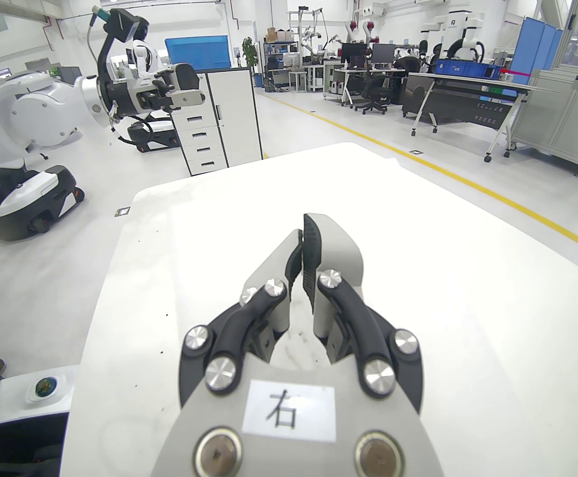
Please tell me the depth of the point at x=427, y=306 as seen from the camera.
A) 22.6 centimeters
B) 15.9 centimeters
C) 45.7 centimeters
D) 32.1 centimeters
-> A) 22.6 centimeters
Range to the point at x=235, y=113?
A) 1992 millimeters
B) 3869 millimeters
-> A) 1992 millimeters
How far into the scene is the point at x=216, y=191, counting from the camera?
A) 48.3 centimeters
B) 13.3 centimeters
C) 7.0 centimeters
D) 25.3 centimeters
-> A) 48.3 centimeters
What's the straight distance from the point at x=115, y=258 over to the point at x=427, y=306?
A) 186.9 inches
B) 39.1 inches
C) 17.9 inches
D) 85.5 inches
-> C) 17.9 inches
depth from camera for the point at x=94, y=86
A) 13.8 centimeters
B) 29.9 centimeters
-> B) 29.9 centimeters
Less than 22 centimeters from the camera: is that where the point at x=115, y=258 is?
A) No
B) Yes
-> A) No
